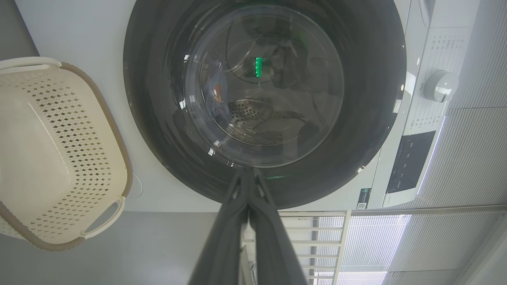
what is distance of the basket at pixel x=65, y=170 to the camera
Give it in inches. around 16.8 in
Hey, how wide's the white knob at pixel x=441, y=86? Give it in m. around 0.054 m
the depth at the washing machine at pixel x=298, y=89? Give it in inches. around 14.4 in
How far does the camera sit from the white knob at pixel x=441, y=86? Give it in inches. around 13.1 in
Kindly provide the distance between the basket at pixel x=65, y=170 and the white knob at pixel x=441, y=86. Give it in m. around 0.800 m
